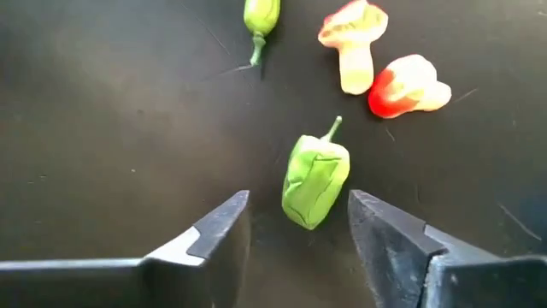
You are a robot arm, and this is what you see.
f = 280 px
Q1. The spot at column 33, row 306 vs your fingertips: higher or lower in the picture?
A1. lower

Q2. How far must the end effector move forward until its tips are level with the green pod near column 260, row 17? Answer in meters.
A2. 0.044 m

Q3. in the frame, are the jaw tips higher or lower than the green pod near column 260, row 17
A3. lower

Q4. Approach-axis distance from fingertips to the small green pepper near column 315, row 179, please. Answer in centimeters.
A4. 0.8 cm

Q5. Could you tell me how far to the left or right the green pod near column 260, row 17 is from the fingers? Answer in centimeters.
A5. 1.9 cm left

